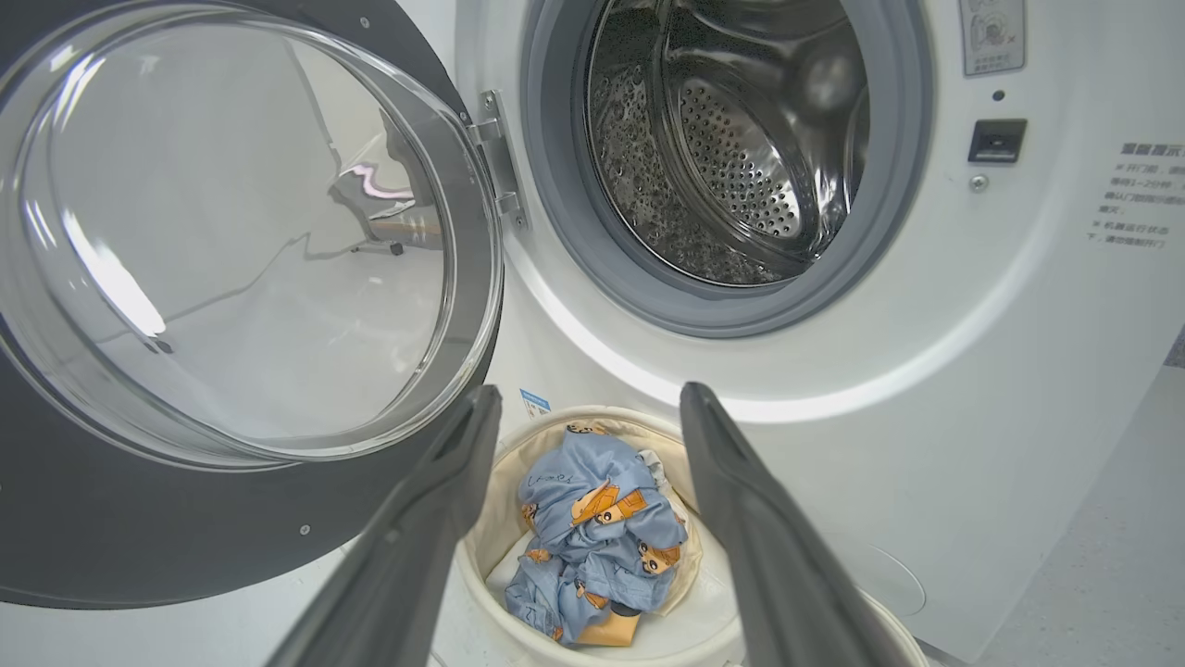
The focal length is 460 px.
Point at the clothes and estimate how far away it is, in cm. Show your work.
Position in the image: (592, 527)
Edge pixels: (532, 531), (685, 551)
Apparent size = √((685 - 532)² + (551 - 531)²) = 154 px
Physical size ≈ 14.4 cm
Depth = focal length × physical size / apparent size = 460 × 14.4 / 154 = 43.0 cm
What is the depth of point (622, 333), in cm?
49.2
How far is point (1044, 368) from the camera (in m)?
0.238
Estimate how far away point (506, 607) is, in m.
0.403
